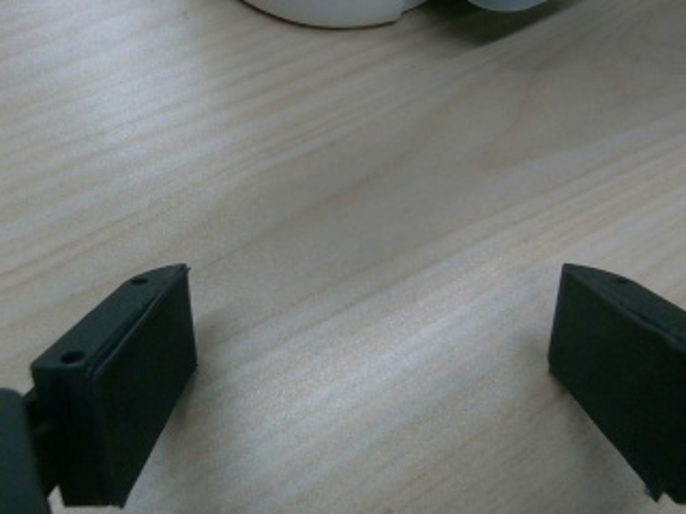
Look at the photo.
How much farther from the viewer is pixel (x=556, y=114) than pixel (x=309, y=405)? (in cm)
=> Measured from the camera, pixel (x=556, y=114) sits behind pixel (x=309, y=405) by 4.7 centimetres.
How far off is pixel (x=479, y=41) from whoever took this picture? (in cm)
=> The scene depth at pixel (x=479, y=41) is 16.5 centimetres.
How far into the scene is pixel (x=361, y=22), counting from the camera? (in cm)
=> From the lens, pixel (x=361, y=22) is about 16.0 centimetres away.
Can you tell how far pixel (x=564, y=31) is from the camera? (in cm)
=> The estimated depth of pixel (x=564, y=31) from the camera is 17.0 centimetres.
